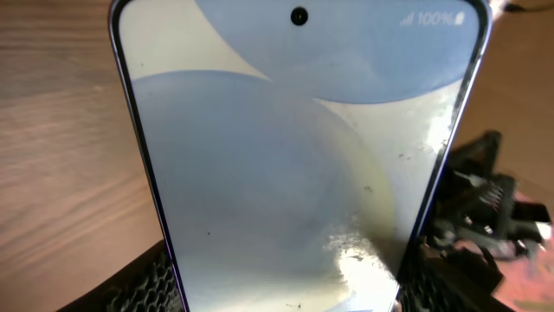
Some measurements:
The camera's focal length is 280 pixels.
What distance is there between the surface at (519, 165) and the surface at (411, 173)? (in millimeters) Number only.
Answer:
953
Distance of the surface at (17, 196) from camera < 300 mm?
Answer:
yes
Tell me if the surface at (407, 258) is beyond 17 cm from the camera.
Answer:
no
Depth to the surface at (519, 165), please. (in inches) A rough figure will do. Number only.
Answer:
31
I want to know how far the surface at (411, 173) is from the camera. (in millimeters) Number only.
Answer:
73
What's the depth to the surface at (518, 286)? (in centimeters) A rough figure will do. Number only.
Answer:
88
